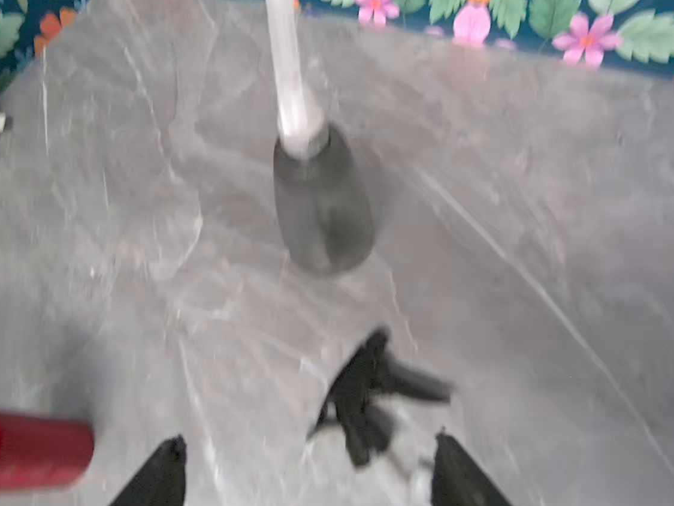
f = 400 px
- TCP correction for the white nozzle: Right 0.0 in; up 1.6 in.
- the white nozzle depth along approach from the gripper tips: 6.8 in.
